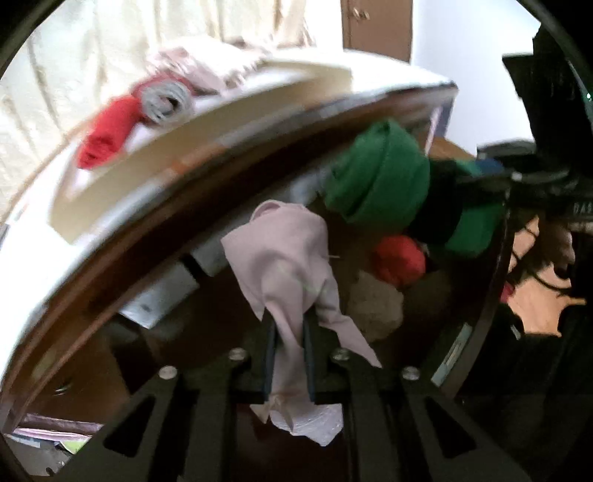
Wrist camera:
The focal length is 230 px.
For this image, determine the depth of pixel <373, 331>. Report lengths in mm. about 213 mm
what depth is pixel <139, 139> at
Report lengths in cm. about 19.0 cm
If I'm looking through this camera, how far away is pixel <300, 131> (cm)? about 17.4 cm
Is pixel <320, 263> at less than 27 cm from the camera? yes
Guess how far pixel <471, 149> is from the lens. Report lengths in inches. about 49.6 in
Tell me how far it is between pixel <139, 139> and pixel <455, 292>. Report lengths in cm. about 41.7 cm
